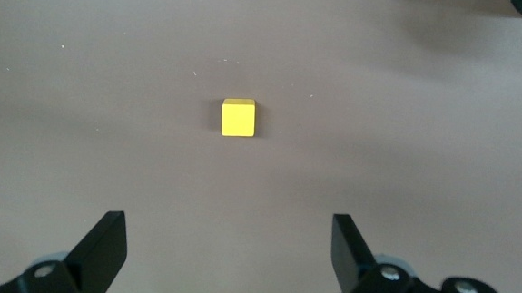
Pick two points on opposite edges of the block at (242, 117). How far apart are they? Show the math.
True size ≈ 5.2 cm
Opposite edges: (221, 117), (255, 117)
Apparent size = 255 - 221 = 34 px
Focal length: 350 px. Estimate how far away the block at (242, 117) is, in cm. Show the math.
Distance from the camera = focal length * true size / apparent size = 350 * 5.2 / 34 = 53.5 cm
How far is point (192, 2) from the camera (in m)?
0.555
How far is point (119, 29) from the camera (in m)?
0.564
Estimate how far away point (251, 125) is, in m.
0.534
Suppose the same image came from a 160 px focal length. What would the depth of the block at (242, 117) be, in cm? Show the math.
Distance from the camera = focal length * true size / apparent size = 160 * 5.2 / 34 = 24.5 cm
